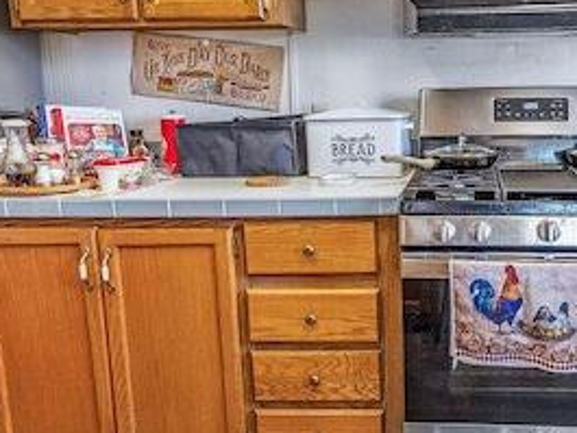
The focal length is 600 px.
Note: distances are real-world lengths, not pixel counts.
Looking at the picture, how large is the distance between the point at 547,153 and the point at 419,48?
0.61m

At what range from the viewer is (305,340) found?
1.79 m

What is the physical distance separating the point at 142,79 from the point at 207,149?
0.51 m

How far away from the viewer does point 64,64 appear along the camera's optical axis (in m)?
2.53

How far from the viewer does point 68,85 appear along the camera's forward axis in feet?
8.35

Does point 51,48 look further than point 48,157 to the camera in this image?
Yes

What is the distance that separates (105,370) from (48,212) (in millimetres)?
490

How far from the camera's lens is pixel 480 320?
1.49 m

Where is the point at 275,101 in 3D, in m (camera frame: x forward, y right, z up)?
(2.34, -0.03, 0.44)

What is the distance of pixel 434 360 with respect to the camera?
5.25 feet

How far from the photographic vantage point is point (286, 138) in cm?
209

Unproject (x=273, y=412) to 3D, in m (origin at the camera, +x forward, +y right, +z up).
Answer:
(1.87, -0.02, -0.57)

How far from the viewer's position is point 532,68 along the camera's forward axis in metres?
2.01

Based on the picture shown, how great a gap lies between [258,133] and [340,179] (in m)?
0.38

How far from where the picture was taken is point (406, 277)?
61.8 inches

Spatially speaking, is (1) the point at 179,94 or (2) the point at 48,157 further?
(1) the point at 179,94

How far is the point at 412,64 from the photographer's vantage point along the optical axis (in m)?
2.15

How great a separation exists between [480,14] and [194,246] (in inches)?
43.5

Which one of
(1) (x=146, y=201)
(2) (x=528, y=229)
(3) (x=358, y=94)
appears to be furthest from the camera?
(3) (x=358, y=94)

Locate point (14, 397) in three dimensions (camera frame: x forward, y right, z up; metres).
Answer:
(2.10, -0.77, -0.53)

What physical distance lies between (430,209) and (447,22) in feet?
2.25

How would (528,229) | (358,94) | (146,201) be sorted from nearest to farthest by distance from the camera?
(528,229) < (146,201) < (358,94)

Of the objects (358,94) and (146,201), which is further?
(358,94)
